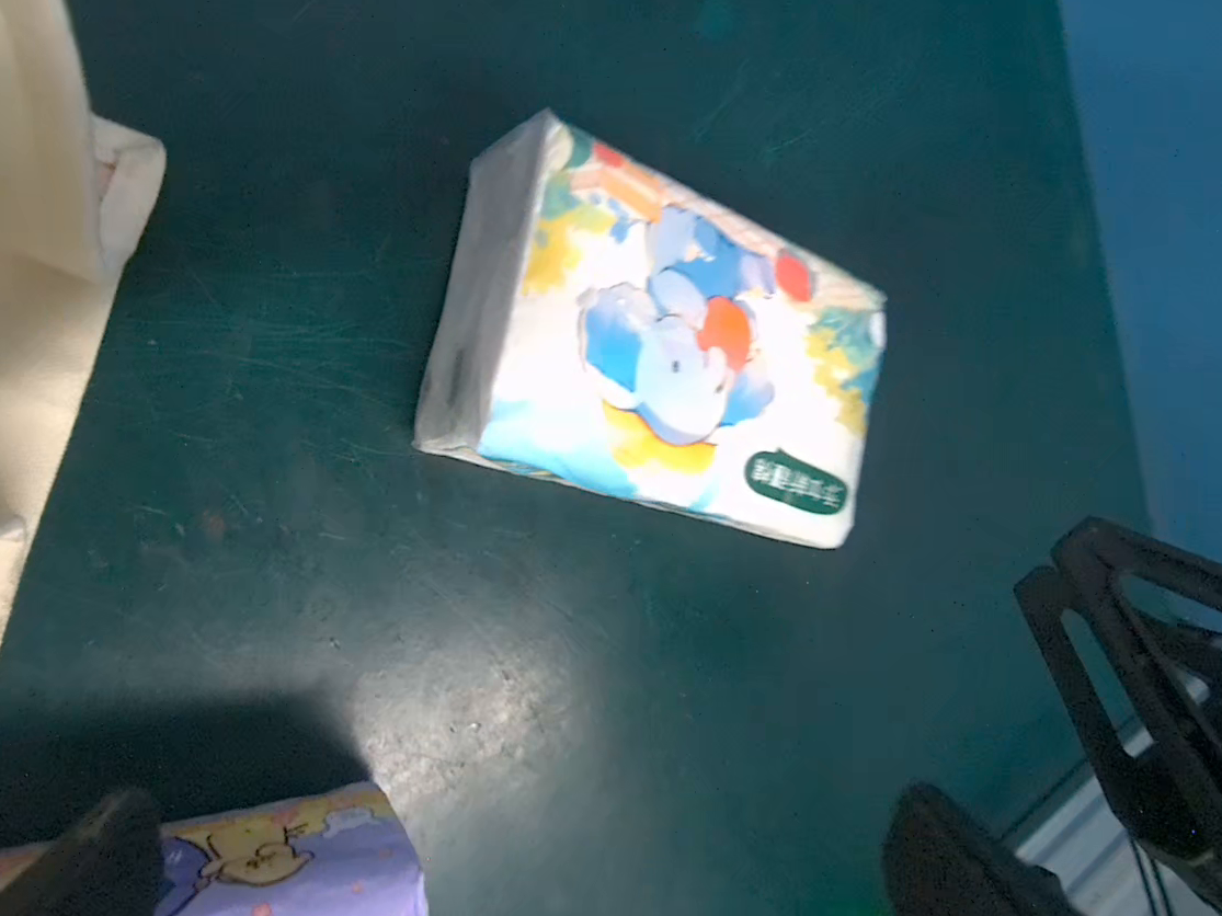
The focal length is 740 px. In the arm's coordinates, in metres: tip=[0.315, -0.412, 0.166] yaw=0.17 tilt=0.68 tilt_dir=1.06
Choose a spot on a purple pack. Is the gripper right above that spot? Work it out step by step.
Purple pack: at (292, 901)
Going straight down, the gripper lands at: (313, 550)
Offset right in the picture ≈ -0.013 m
Offset up in the picture ≈ -0.067 m
Picture right, in the arm's axes = (cos(yaw), sin(yaw)) = (cos(0.17), sin(0.17)) = (0.986, 0.169)
Picture up, in the arm's axes = (-sin(yaw), cos(yaw)) = (-0.169, 0.986)
Move = offset right · picture right + offset up · picture up = -0.013 · (0.986, 0.169) + (-0.067) · (-0.169, 0.986) = (-0.001, -0.068) m
New position = tip + move = (0.315, -0.412) + (-0.001, -0.068) = (0.314, -0.480) m
Distance to move = √((-0.001)² + (-0.068)²) = 0.068 m
Lined up (within 0.02 m)? 0.068 ≥ 0.02, so no
